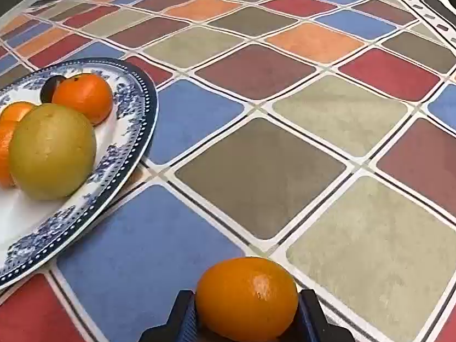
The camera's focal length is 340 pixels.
Q: In standard pixel coordinates, does the yellow-green fruit at <53, 139> have a larger x-coordinate than the large orange at <245, 297>?
A: no
Q: Reading the image from left to right, which do you come to first, the large orange at <245, 297> or the yellow-green fruit at <53, 139>?
A: the yellow-green fruit
